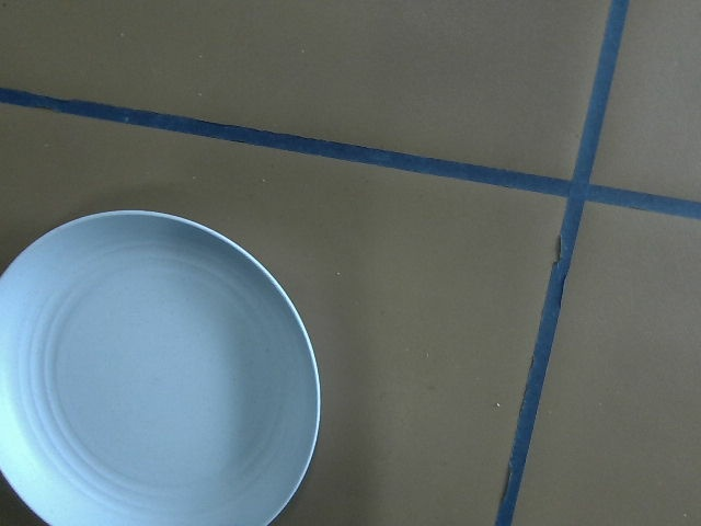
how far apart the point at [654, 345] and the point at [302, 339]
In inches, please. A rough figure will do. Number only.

9

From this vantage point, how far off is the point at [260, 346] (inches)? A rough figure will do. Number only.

13

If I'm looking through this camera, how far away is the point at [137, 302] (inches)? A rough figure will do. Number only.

13

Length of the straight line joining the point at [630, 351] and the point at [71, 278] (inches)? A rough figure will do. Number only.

14

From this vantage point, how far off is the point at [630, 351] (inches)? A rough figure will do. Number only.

12

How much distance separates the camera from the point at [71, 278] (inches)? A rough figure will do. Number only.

13

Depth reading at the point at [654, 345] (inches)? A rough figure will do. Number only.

12

